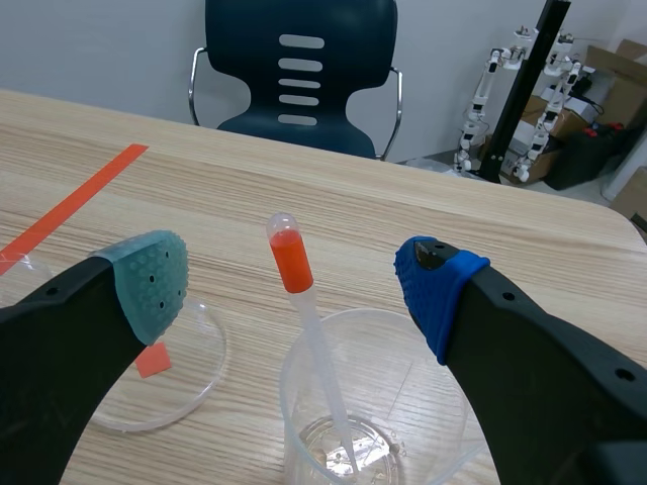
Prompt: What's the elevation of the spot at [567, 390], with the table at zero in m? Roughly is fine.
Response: 0.18

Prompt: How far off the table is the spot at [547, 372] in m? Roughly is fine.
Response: 0.18

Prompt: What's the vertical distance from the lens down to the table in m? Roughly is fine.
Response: 0.24

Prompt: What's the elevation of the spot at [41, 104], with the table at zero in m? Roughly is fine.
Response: 0.00

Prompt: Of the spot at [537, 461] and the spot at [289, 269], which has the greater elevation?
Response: spot at [537, 461]

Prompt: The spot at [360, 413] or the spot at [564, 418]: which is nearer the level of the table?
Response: spot at [360, 413]

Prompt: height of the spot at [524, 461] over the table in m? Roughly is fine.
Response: 0.15

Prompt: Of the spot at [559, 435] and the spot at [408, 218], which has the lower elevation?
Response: spot at [408, 218]

